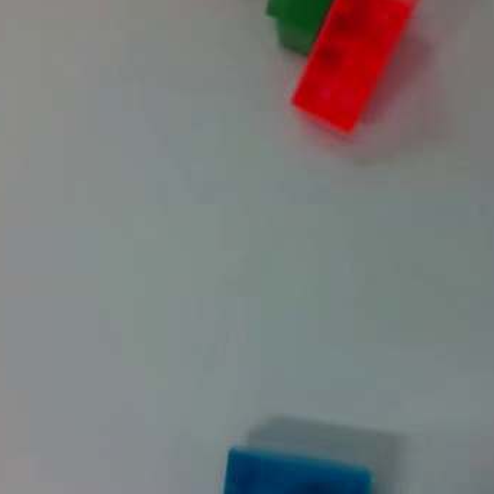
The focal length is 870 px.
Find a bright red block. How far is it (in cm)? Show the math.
Location: (375, 2)
Edge pixels: (321, 29), (386, 62)
Apparent span = √((386 − 321)² + (62 − 29)²) = 73 px
True span ≈ 1.6 cm
Distance from the camera = focal length × true span / apparent span = 870 × 1.6 / 73 = 19.1 cm
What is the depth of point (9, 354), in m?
0.205
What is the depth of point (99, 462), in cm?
20.4
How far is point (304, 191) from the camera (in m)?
0.208
